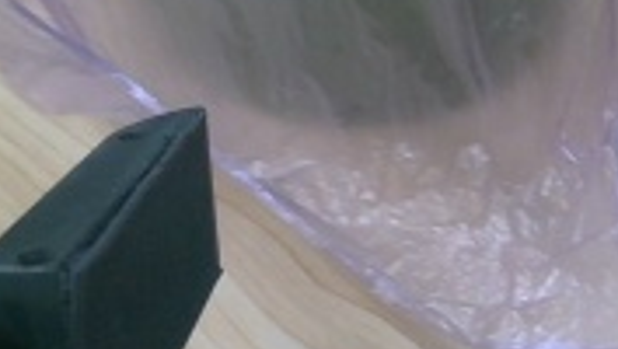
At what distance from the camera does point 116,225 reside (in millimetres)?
76

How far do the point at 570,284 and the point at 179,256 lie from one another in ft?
0.495

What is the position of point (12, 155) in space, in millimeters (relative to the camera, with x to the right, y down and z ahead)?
(-88, -7, 246)

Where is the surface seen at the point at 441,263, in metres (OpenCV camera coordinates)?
(0.038, 0.025, 0.218)

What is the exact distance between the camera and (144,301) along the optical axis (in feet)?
0.268

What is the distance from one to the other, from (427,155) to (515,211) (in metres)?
0.032

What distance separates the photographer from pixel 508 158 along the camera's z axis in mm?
232

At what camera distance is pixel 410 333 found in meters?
0.207

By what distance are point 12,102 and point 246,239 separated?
9.2 cm

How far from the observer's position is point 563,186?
0.743 feet

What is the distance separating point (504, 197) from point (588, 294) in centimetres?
3.8

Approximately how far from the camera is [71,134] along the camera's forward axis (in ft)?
0.817

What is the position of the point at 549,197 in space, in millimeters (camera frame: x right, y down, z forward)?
(73, 7, 225)

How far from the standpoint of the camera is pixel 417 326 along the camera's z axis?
0.208m

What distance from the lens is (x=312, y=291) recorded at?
21.6 cm

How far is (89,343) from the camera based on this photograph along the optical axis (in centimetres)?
7.0
